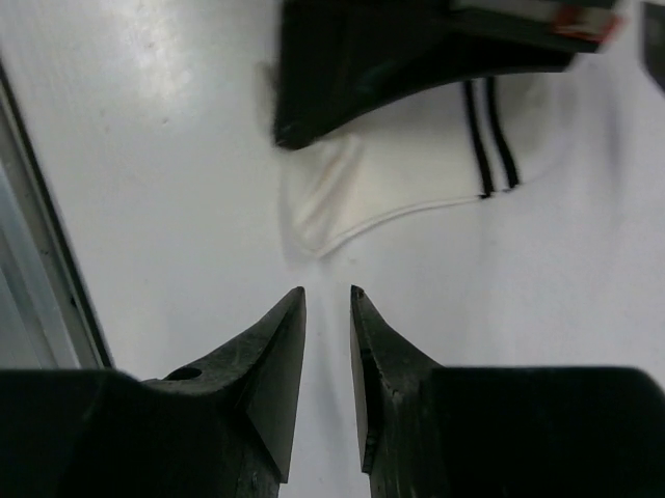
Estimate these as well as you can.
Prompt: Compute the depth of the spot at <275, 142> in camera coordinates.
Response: 19.1 centimeters

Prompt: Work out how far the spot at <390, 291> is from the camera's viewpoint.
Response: 22.8 centimeters

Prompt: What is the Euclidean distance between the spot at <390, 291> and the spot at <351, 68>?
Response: 12.0 centimeters

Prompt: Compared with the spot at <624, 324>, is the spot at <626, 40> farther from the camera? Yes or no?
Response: no

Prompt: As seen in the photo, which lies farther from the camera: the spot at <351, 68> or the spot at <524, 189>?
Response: the spot at <524, 189>

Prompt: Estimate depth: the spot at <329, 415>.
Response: 24.1 centimeters

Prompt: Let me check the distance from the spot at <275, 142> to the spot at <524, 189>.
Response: 13.7 centimeters

